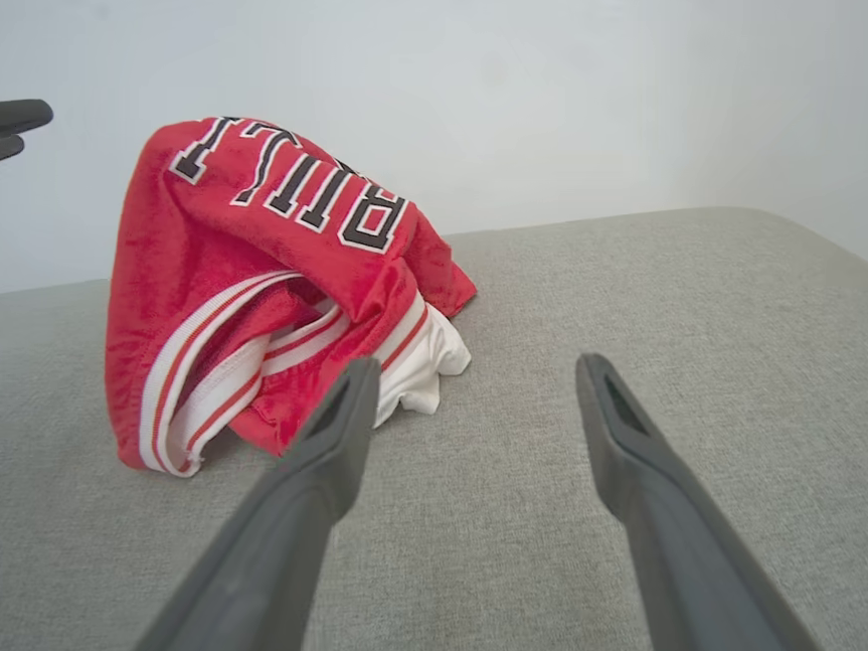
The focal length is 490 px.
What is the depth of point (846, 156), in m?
0.669
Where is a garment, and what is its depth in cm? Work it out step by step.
Pixel: (253, 280)
Edges: (110, 290), (455, 315)
Apparent size = √((455 - 110)² + (315 - 290)²) = 346 px
Physical size ≈ 18.2 cm
Distance = focal length × physical size / apparent size = 490 × 18.2 / 346 = 25.8 cm
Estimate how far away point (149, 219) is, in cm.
22.6
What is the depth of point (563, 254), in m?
0.413
